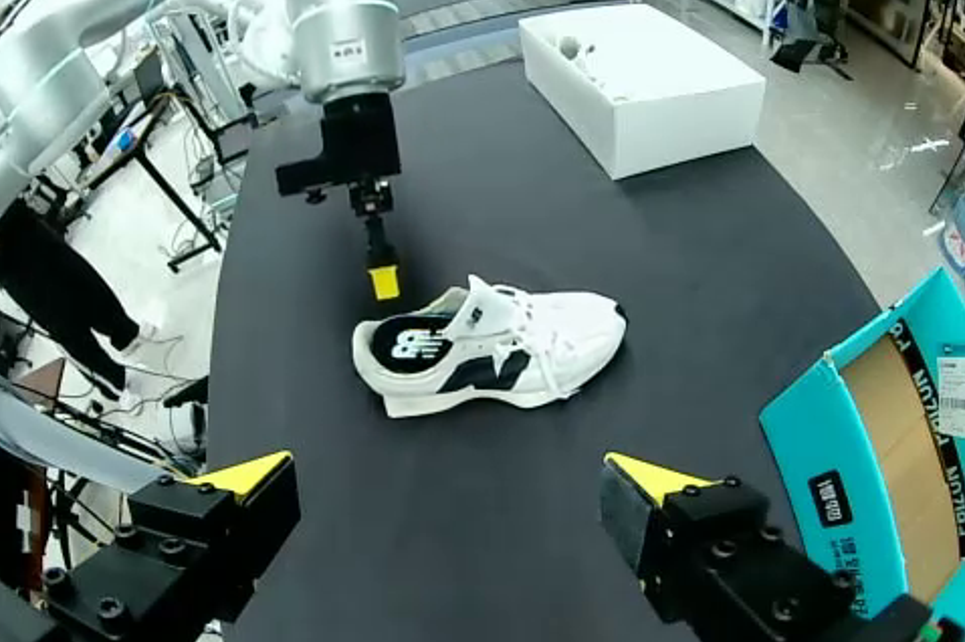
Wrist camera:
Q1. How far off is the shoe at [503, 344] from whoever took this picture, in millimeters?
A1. I'd say 414 millimeters.

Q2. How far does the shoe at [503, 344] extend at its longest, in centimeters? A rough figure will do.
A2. Probably 28 centimeters.

